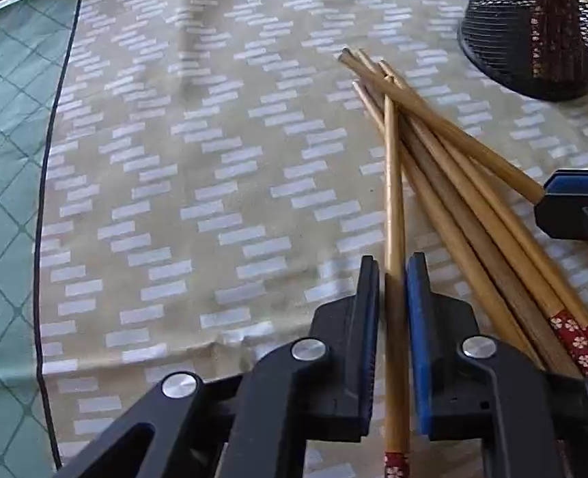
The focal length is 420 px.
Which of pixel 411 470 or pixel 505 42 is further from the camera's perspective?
pixel 505 42

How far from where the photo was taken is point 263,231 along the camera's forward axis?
14.5cm

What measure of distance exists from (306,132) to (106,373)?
11.8 centimetres

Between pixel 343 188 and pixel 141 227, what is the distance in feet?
0.25

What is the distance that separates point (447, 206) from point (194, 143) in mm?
101

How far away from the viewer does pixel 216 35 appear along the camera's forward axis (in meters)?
0.20

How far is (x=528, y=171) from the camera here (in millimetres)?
149

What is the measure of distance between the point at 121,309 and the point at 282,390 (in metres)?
0.08

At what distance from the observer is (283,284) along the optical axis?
0.14m

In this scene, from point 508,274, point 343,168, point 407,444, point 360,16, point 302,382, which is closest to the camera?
point 302,382

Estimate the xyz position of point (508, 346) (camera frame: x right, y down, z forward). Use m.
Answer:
(0.042, 0.024, 0.076)

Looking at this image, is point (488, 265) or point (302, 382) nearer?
point (302, 382)

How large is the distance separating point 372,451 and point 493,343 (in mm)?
53

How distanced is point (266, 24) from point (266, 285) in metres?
0.14

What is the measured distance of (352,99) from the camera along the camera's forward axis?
0.17m

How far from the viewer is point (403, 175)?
152mm

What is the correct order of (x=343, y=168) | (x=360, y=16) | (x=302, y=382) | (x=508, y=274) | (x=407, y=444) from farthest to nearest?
(x=360, y=16)
(x=343, y=168)
(x=508, y=274)
(x=407, y=444)
(x=302, y=382)

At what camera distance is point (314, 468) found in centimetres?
10.7

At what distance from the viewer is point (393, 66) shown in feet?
0.60

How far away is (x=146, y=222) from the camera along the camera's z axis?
0.15 meters

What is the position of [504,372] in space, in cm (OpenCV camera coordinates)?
(3.8, 2.7, 7.0)

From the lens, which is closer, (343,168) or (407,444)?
(407,444)

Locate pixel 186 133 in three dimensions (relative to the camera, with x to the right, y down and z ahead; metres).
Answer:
(-0.046, -0.042, 0.168)
